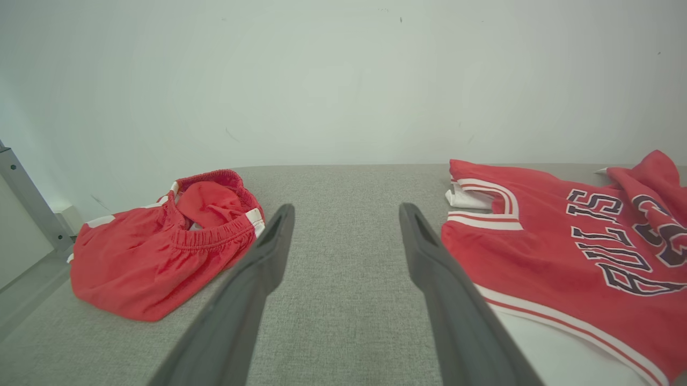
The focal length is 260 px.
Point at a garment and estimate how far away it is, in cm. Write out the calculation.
Position in the image: (153, 251)
Endpoints: (74, 293), (259, 207)
Size in the image = sqrt((259 - 74)^2 + (293 - 207)^2) = 204 px
Actual size ≈ 19.7 cm
Distance from the camera = focal length * actual size / size in the image = 260 * 19.7 / 204 = 25.1 cm
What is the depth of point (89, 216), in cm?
74.9
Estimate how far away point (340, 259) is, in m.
0.261
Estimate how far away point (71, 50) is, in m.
0.541
